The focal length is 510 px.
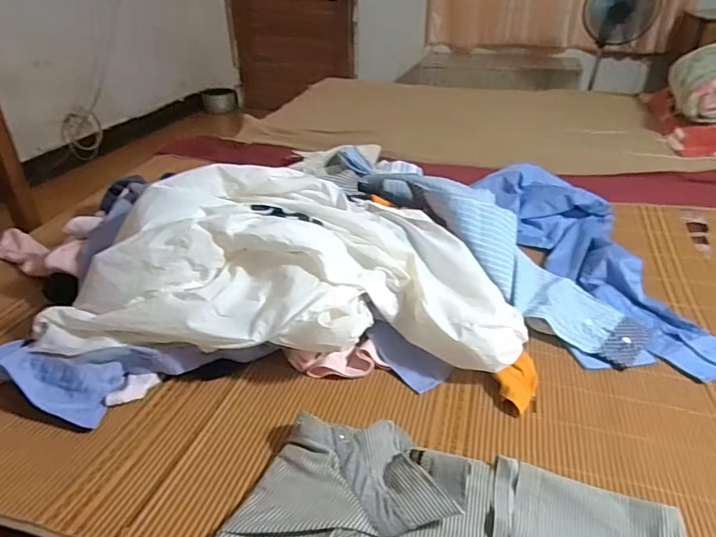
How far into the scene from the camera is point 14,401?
0.637 m

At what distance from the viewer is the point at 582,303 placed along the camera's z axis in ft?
2.733

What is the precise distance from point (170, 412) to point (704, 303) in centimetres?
88.9

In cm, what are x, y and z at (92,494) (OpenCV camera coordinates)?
(-27.6, 23.5, 52.9)

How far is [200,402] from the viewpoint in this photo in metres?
0.649

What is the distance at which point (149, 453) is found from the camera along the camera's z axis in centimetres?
57.9

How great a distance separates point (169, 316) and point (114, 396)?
12.2cm

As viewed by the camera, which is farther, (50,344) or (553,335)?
(553,335)

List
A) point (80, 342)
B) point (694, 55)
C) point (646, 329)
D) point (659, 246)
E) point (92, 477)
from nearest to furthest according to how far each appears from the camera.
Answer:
point (92, 477) < point (80, 342) < point (646, 329) < point (659, 246) < point (694, 55)

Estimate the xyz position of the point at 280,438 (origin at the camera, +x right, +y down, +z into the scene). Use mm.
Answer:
(-93, 205, 612)

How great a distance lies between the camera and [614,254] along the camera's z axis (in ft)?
3.012

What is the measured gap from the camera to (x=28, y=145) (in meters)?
2.459

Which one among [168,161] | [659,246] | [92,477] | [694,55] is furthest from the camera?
[694,55]

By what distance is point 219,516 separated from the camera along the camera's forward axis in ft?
1.706

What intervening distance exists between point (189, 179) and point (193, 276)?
0.165m

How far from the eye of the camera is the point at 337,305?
651 mm

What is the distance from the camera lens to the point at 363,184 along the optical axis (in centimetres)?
109.1

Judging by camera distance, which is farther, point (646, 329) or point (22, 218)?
point (22, 218)

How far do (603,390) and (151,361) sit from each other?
60.8 centimetres

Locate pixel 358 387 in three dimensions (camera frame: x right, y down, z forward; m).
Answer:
(0.000, 0.161, 0.688)

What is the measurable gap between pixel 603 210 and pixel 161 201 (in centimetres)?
87.1

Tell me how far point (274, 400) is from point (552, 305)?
457 mm

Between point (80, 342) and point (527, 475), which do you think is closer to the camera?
point (527, 475)
